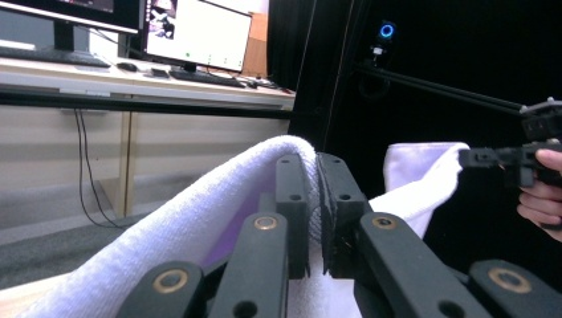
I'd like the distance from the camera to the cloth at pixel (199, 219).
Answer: Around 94 millimetres.
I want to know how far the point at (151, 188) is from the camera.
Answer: Around 1749 millimetres.
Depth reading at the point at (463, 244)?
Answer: Around 1217 millimetres.
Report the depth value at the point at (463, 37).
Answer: Around 1160 millimetres.
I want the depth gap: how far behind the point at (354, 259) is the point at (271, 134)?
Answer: Around 1907 millimetres.
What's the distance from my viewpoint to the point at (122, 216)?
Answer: Around 1523 millimetres.
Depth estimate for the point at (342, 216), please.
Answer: Around 78 millimetres.
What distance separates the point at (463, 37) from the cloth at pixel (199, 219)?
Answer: Around 1415 millimetres.
